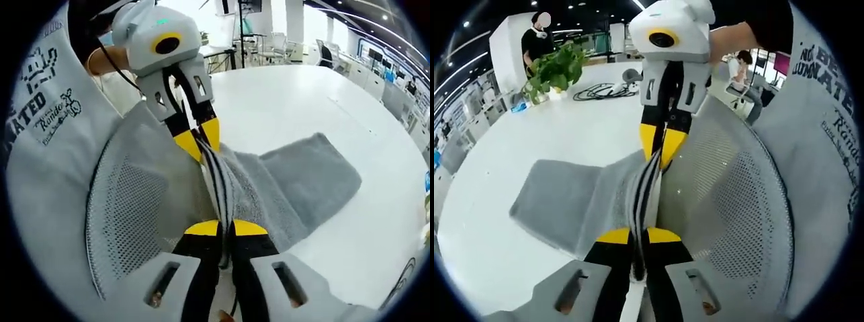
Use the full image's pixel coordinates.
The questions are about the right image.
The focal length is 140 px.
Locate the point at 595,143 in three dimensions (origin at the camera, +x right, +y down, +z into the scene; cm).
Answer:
(-13.4, -5.3, 36.4)

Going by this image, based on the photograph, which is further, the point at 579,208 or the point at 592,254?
the point at 579,208

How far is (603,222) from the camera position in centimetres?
22.0

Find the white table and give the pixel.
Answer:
[515, 141]

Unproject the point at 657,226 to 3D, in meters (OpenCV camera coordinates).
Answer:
(0.021, 0.109, 0.227)

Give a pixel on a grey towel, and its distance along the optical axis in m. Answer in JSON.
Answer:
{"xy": [565, 201], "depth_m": 0.248}

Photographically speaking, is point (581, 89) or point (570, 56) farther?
point (581, 89)

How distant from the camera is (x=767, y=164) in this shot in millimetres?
126

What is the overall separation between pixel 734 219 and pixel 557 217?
29.5 centimetres

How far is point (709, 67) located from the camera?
0.382 feet

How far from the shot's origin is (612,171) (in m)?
0.286

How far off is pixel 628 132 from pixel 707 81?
0.965 feet

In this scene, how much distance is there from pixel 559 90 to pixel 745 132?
750mm

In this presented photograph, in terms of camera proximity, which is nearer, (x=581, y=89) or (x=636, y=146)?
(x=636, y=146)

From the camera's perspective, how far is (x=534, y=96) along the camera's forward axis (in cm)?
48.8

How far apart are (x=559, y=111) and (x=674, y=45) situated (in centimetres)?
58.8

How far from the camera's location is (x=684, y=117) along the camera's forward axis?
14.2 cm

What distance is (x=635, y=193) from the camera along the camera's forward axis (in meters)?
0.130

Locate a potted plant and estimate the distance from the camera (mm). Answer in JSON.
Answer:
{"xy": [555, 67], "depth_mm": 443}

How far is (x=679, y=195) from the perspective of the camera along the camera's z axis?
0.827 ft
